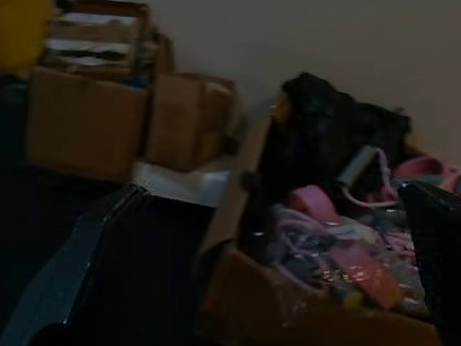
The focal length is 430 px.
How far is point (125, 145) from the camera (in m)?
0.960
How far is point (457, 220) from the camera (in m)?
0.086
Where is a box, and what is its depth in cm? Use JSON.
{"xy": [193, 103], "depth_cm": 92.8}
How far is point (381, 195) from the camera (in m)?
0.772
